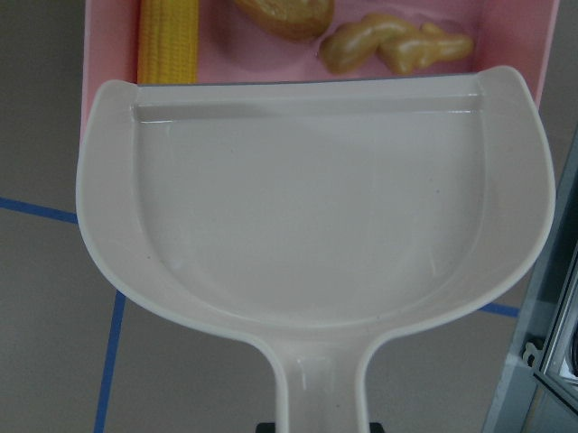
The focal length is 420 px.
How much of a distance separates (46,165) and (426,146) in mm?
361

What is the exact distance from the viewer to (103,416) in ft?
1.452

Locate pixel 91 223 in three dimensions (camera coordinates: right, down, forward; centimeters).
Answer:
(-8.3, 0.2, 17.7)

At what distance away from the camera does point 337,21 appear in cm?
38.0

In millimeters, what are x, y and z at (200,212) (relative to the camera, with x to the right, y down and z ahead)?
(-45, -3, 216)

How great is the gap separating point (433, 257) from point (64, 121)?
365 mm

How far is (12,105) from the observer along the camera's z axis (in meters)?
0.400

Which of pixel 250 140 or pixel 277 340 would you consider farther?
pixel 250 140

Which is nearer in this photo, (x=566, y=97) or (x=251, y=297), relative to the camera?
(x=251, y=297)

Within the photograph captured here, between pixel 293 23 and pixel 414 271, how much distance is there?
9.60 inches

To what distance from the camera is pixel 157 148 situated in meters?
0.226

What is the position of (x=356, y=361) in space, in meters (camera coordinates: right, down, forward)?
(0.022, 0.048, 0.141)

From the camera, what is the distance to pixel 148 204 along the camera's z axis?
0.216 m

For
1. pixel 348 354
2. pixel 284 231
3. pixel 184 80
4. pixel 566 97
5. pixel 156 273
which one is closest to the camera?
pixel 348 354

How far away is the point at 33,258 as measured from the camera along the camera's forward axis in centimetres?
42.0

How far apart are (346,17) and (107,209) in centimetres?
29.2

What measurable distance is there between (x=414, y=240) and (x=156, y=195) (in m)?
0.134

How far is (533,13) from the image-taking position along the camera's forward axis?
0.301 metres

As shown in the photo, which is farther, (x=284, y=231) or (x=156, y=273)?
(x=284, y=231)

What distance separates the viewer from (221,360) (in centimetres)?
43.4

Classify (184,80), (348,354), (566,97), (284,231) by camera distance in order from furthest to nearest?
(566,97)
(184,80)
(284,231)
(348,354)

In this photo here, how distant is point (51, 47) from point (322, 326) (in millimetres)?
377

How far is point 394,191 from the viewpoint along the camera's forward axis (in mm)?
218
